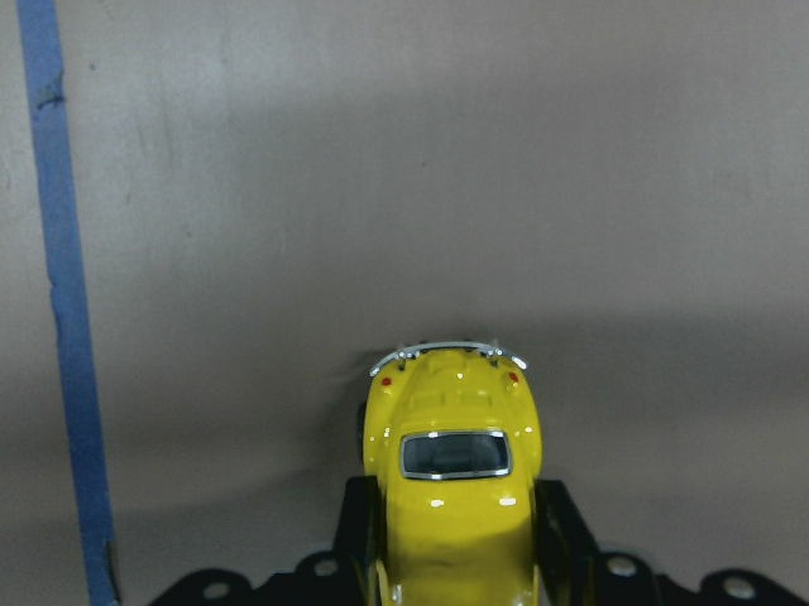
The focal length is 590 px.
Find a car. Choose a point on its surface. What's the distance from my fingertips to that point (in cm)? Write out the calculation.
Where the fingertips would meet: pixel (453, 515), depth ~ 16.0 cm
Car: pixel (450, 423), depth ~ 13.8 cm
Ahead = object depth - fingertip depth = 13.8 - 16.0 = -2.2 cm
Right of the fingertips ~ -0.2 cm
Down from the fingertips ~ -2.9 cm
Distance = sqrt(ahead**2 + right**2 + down**2) = sqrt((-2.2)**2 + (-0.2)**2 + (-2.9)**2) = 3.6 cm
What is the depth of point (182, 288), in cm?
16.6
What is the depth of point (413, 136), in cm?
16.2
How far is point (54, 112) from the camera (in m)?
0.160
